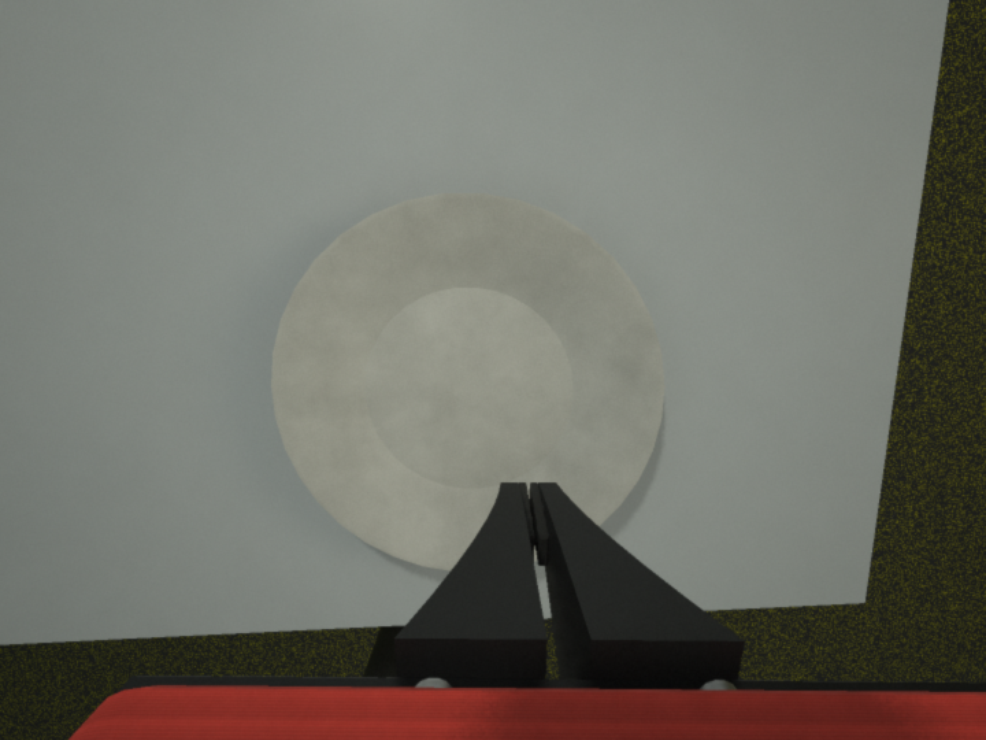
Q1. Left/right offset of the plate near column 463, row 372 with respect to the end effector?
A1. 2.8 cm left, approximately.

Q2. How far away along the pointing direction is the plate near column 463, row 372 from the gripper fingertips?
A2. 12.7 cm in the pointing direction.

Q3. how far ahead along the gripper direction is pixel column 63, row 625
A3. 13.6 cm from the fingertips.

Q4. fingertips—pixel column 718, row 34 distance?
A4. 24.4 cm away.

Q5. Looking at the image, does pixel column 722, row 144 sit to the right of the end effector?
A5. yes

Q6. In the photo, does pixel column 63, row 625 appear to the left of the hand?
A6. yes

